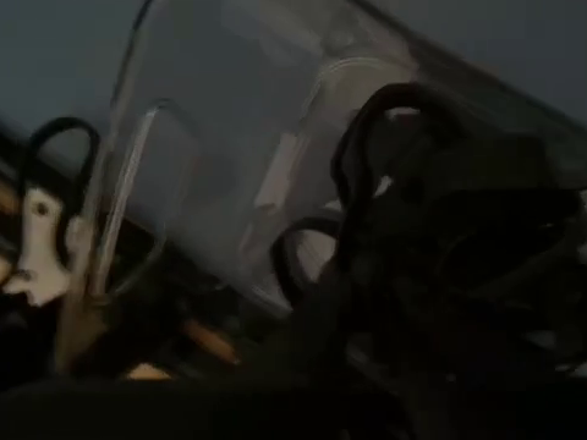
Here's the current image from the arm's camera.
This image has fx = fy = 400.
**Could you check which is nearer to the camera, point x=358, y=77 or point x=438, y=160?**
point x=438, y=160

**Of point x=498, y=36 and point x=62, y=23, which sits deeper in the scene?**
point x=62, y=23

**how far is point x=438, y=160 from point x=517, y=128 in real life
Measure in centimetres. Leave out the unit.**
5

**From where this photo was taken, how far away is point x=191, y=64? Measure in centimetres. Leave out the unit.**
20

